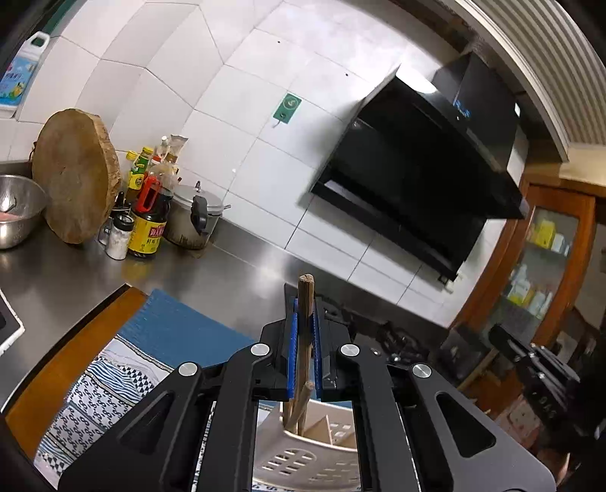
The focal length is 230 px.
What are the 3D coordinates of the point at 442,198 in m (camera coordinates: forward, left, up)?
(0.943, -0.636, 0.216)

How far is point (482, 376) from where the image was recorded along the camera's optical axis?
80.3cm

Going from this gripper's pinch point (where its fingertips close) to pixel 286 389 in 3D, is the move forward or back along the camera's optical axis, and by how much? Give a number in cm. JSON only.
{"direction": "back", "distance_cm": 6.5}

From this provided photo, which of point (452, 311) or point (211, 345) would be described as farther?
point (452, 311)

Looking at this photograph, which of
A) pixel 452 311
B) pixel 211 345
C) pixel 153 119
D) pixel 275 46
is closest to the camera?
pixel 211 345

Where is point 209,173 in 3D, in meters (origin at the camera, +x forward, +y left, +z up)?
(0.884, 0.400, 0.297)

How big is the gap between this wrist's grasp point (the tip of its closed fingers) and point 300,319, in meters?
0.020

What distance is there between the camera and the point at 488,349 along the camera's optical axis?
75.5 cm

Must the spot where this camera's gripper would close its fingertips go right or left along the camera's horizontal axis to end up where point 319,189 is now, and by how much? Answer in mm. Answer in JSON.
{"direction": "right", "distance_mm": 54}

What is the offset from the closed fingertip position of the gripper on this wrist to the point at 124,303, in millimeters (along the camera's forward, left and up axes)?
(222, 363, -82)

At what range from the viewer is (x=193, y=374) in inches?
2.51

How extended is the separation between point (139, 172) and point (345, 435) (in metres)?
0.792

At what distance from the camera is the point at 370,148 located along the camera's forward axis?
33.78 inches

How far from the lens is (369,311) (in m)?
1.103

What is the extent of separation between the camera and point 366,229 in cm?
102.5

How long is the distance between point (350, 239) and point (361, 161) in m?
0.345

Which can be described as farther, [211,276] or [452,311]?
[452,311]

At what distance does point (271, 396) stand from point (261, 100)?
3.351 feet

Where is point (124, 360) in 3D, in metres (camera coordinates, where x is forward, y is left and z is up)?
(0.241, 0.275, -0.175)

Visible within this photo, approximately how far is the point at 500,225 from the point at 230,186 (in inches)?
62.57

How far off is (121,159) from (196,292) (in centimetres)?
44.7

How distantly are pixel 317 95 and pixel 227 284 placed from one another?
832 millimetres

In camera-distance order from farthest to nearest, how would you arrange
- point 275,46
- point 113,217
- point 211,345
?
point 275,46 > point 113,217 > point 211,345

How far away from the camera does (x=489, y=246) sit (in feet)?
3.767

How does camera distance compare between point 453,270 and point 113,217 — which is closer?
point 113,217

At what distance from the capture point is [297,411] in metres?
0.149

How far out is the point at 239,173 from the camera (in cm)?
90.0
